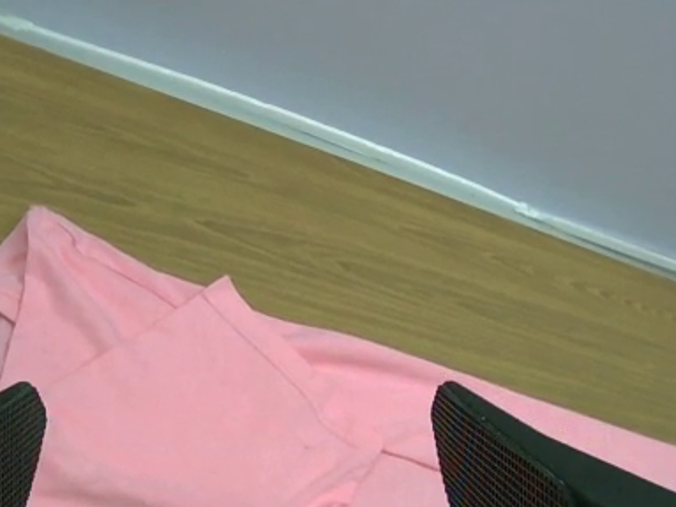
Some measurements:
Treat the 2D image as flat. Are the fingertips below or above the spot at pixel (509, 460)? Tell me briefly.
The fingertips appear above the spot at pixel (509, 460) in the 2D image.
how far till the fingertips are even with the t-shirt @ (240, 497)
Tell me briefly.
96 mm or so.
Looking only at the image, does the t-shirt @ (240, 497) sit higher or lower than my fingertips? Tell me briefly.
The t-shirt @ (240, 497) is lower in the image.
